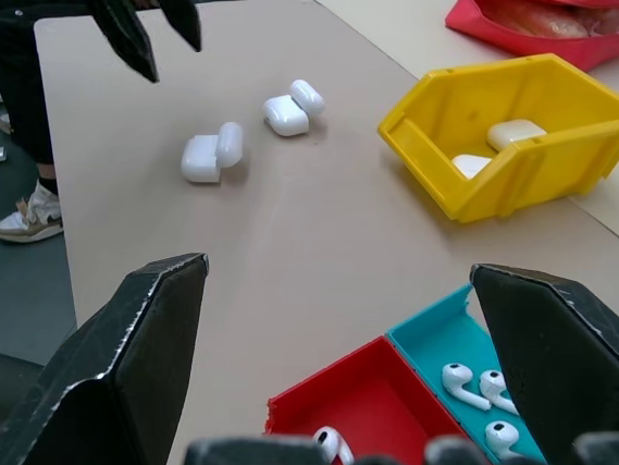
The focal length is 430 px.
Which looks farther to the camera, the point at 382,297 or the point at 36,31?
the point at 36,31

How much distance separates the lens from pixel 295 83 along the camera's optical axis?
42.4cm

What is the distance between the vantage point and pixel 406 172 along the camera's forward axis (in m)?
0.39

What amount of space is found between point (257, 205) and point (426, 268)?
0.462 feet

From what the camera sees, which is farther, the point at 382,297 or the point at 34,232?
the point at 34,232

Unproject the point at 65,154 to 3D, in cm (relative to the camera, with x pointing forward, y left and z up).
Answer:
(38.6, 21.7, 7.0)

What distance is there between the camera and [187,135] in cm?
41.4

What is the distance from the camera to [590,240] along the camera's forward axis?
348 mm

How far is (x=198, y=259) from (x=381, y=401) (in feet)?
0.56

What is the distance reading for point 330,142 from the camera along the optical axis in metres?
0.42

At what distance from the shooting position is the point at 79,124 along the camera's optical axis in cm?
41.9

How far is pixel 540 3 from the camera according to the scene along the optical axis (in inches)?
22.45

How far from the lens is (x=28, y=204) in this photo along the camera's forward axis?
1.25 metres

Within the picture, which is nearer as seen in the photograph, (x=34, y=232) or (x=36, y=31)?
(x=36, y=31)

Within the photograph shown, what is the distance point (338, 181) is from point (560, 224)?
0.617 ft

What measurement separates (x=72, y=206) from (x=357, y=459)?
279 millimetres

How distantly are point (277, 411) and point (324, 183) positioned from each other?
21.7 cm

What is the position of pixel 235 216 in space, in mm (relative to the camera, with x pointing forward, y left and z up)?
(341, 58, 13)

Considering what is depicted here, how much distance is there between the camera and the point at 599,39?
56.3 cm

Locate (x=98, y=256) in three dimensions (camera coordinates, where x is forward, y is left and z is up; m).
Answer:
(0.304, 0.149, -0.017)

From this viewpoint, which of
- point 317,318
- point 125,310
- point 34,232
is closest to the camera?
point 125,310

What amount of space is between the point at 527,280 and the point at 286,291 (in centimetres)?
22.1

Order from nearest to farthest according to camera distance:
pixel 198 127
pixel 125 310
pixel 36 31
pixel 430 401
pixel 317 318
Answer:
1. pixel 125 310
2. pixel 430 401
3. pixel 317 318
4. pixel 198 127
5. pixel 36 31
